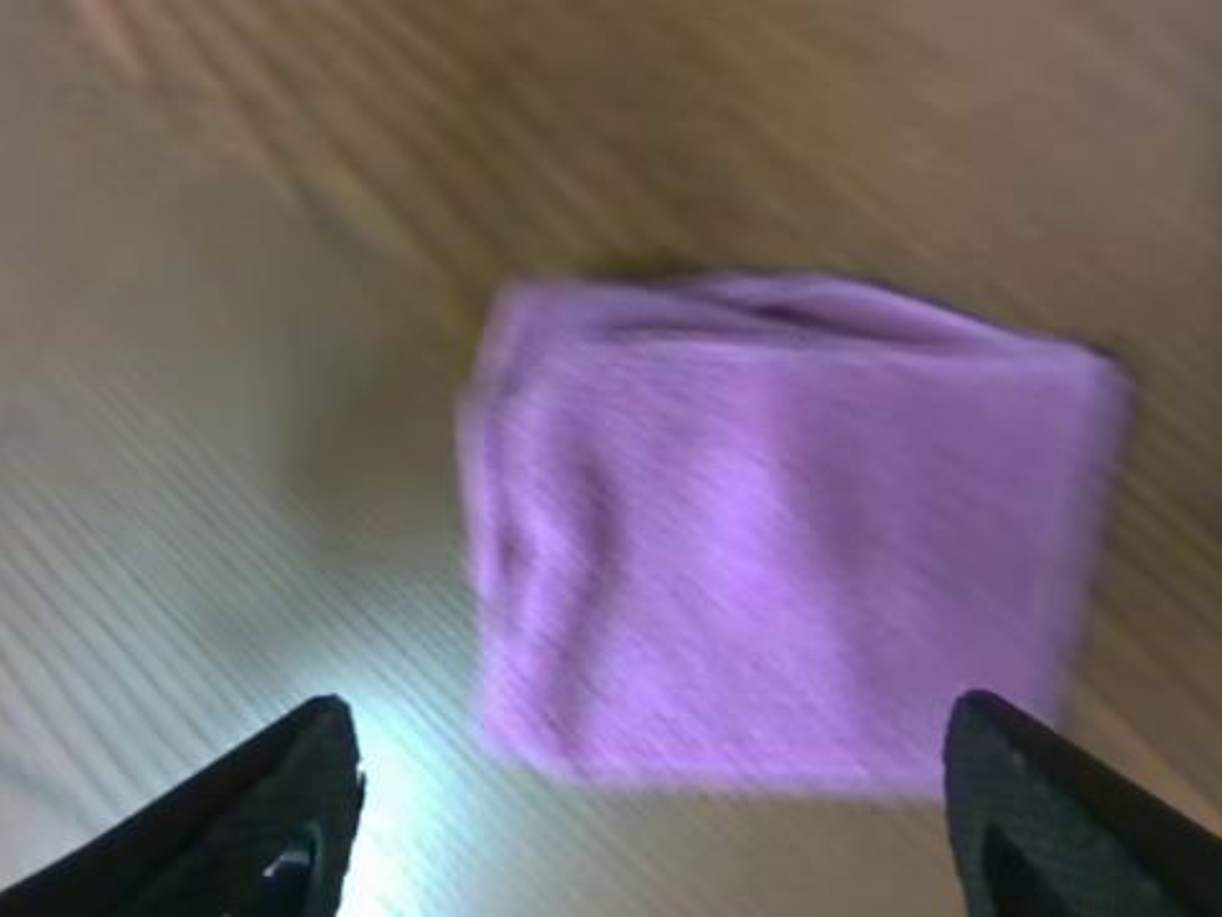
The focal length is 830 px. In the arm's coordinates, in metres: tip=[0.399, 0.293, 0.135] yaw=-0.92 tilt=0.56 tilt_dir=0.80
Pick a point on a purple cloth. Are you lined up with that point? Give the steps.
Purple cloth: at (785, 462)
Where the gripper would land: (681, 653)
Gap right in the picture ≈ 0.025 m
Gap up in the picture ≈ 0.046 m
Picture right, in the arm's axes = (cos(yaw), sin(yaw)) = (cos(-0.92), sin(-0.92)) = (0.606, -0.796)
Picture up, in the arm's axes = (-sin(yaw), cos(yaw)) = (0.796, 0.606)
Move = gap right · picture right + gap up · picture up = 0.025 · (0.606, -0.796) + 0.046 · (0.796, 0.606) = (0.052, 0.008) m
Target = tip + move = (0.399, 0.293) + (0.052, 0.008) = (0.451, 0.301) m
Distance to move = √(0.052² + 0.008²) = 0.053 m
Lined up (within 0.02 m)? 0.053 ≥ 0.02, so no
